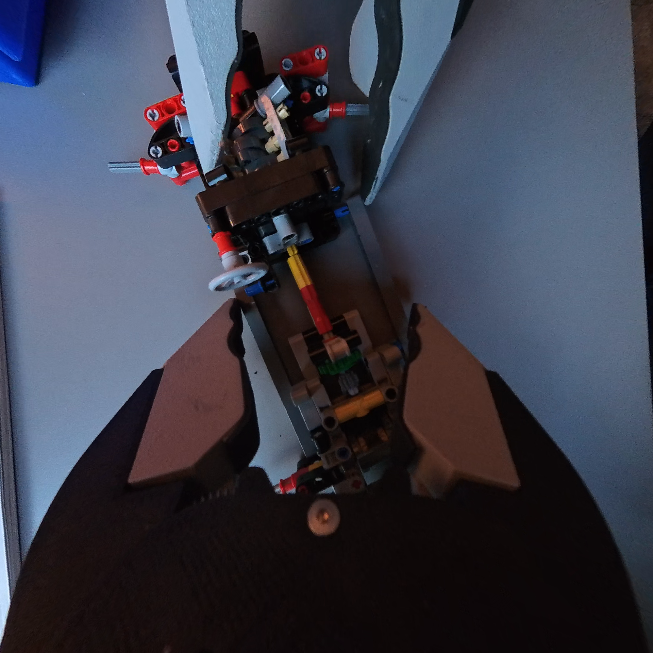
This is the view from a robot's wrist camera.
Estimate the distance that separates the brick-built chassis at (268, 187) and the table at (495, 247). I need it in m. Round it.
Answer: 0.13 metres
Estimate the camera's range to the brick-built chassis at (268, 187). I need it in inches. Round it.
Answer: 4 inches
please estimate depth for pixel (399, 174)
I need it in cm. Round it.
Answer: 16 centimetres
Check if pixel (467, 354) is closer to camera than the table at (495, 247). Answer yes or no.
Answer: Yes
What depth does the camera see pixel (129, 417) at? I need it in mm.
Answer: 72 millimetres
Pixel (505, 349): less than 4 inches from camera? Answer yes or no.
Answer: No
